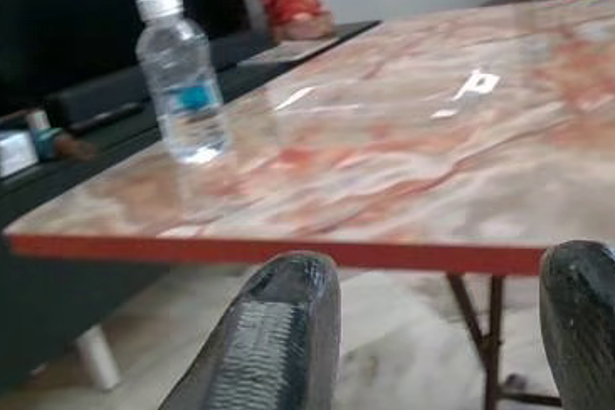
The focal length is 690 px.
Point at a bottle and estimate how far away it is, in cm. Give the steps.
Position in the image: (173, 46)
Opposite edges: (150, 85), (212, 70)
Span in pixels = √((212 - 150)² + (85 - 70)²) = 64 px
True span ≈ 5.2 cm
Distance = focal length × true span / span in pixels = 690 × 5.2 / 64 = 56.1 cm
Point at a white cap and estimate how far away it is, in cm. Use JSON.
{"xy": [158, 4], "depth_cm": 54.7}
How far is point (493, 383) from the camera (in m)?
0.91
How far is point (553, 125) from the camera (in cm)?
51.4
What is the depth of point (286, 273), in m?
0.09
